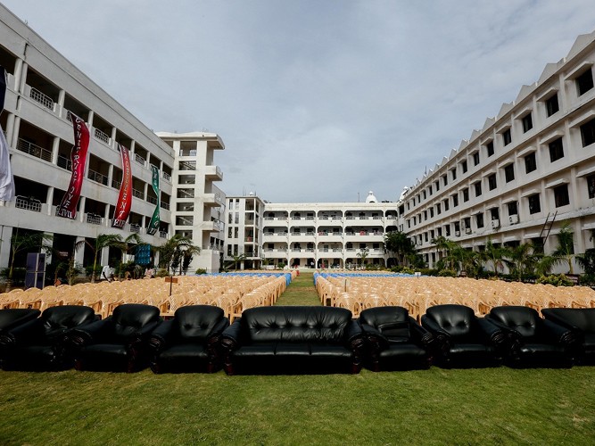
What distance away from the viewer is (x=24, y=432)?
3.43m

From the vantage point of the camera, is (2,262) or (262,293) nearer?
(262,293)

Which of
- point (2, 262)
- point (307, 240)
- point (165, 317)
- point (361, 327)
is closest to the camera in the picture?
point (361, 327)

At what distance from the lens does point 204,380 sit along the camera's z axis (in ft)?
15.8

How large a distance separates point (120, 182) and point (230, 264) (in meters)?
22.9

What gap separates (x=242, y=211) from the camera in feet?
183

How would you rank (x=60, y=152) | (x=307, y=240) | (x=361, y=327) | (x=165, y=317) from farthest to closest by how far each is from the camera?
(x=307, y=240)
(x=60, y=152)
(x=165, y=317)
(x=361, y=327)

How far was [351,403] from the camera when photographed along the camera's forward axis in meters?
3.96

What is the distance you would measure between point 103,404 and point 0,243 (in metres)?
16.3

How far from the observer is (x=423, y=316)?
6.12m

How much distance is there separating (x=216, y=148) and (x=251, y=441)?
3956 cm

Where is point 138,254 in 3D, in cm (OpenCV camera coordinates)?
(-1079, 215, 2242)

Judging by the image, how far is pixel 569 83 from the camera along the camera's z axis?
59.9ft

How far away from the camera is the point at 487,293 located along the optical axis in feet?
30.3

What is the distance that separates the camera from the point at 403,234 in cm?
4896

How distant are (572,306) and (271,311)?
25.4ft

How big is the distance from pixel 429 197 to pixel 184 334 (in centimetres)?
4001

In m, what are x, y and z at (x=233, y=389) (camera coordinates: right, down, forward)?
(-0.87, 2.27, 4.46)

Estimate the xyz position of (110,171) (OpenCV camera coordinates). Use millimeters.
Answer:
(-14084, -3864, 24854)

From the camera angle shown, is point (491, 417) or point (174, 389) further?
point (174, 389)

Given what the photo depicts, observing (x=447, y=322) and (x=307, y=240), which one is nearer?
(x=447, y=322)

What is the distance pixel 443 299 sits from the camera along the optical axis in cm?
866

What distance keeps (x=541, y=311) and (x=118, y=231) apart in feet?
87.7
